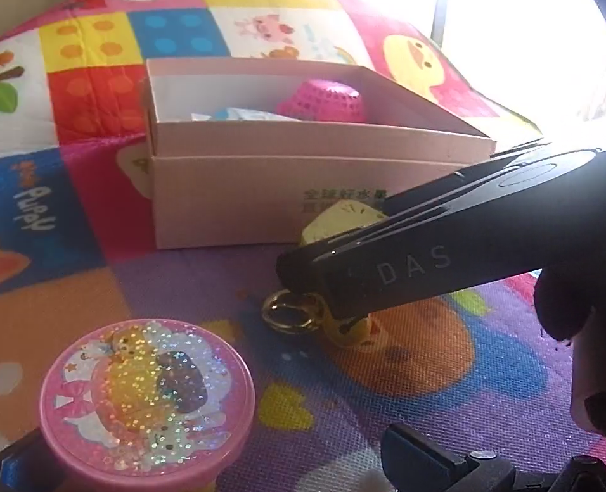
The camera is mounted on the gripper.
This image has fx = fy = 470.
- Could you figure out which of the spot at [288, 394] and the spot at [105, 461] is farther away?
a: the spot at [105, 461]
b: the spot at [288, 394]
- b
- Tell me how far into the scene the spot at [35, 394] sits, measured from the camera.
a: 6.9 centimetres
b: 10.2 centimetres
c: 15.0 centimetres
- c
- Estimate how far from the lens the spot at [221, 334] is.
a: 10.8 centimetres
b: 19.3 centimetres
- b
